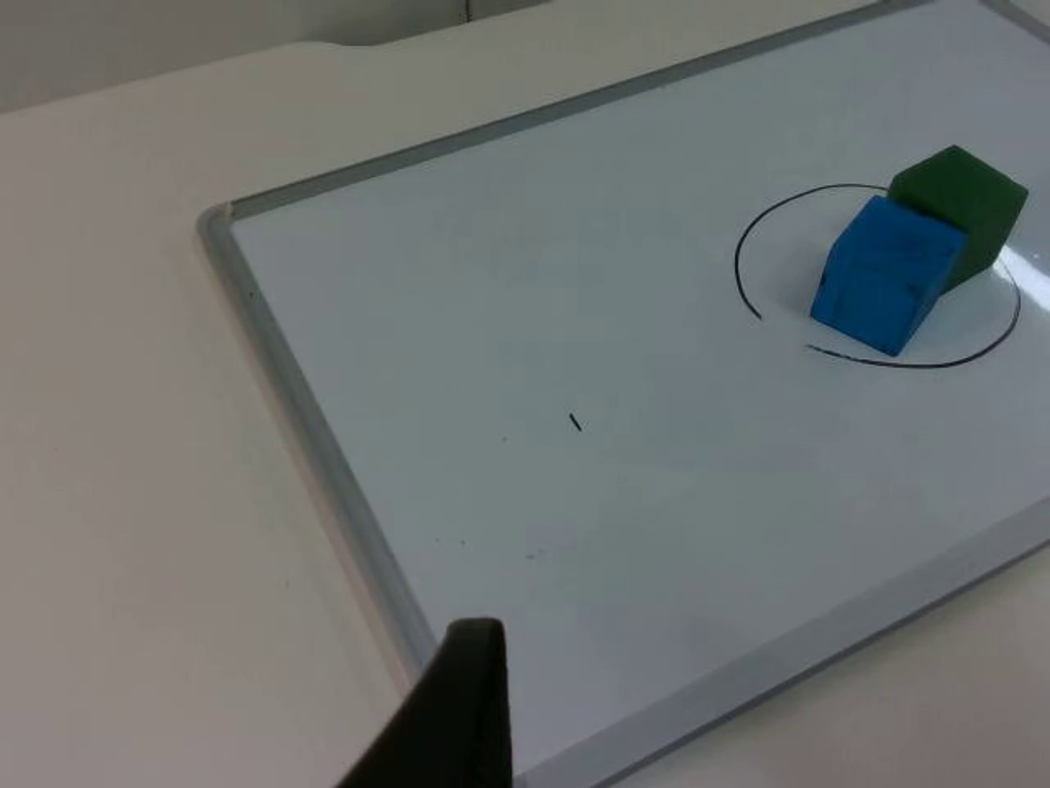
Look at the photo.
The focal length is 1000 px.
breadth of the blue cube @ (891,263) ... 5 centimetres
Euclidean the blue cube @ (891,263)–the green cube @ (949,187) ... 7 centimetres
the black hand-drawn circle depth value ... 51 centimetres
